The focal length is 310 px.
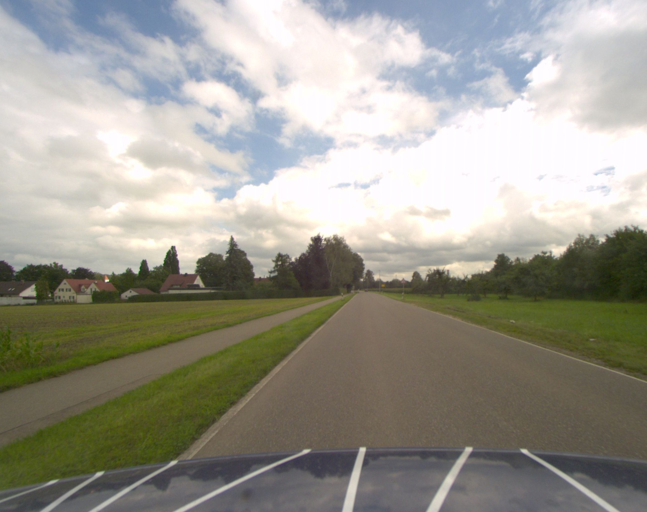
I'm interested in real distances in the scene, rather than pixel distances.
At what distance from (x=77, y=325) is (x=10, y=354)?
849 inches

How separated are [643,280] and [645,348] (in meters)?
38.3

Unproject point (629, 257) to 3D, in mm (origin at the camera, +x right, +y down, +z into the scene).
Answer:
(41751, 90, 37802)

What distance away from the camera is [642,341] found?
7.51 meters

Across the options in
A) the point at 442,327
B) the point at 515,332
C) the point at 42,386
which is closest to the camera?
the point at 42,386

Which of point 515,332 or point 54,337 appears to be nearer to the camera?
point 515,332

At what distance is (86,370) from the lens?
9058mm

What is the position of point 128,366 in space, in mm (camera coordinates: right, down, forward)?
(-5475, 3199, 9533)

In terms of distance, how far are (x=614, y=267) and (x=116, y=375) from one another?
5904 centimetres

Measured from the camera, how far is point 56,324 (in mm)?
29747

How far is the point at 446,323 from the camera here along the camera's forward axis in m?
13.8

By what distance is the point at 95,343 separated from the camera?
16.4 metres

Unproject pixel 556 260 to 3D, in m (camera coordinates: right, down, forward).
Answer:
(56.38, 0.92, 69.13)

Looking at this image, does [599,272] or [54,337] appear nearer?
[54,337]

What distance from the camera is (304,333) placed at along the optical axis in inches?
445

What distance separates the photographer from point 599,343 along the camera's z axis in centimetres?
795

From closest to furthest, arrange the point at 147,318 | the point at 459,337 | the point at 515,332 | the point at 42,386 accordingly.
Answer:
1. the point at 42,386
2. the point at 459,337
3. the point at 515,332
4. the point at 147,318

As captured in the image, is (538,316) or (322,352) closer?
(322,352)

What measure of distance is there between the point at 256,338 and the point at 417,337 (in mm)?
6107

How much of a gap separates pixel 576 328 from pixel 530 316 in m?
4.15

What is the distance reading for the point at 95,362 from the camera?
9855 millimetres

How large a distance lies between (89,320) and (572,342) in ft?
126

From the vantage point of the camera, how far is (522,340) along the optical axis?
9406 mm
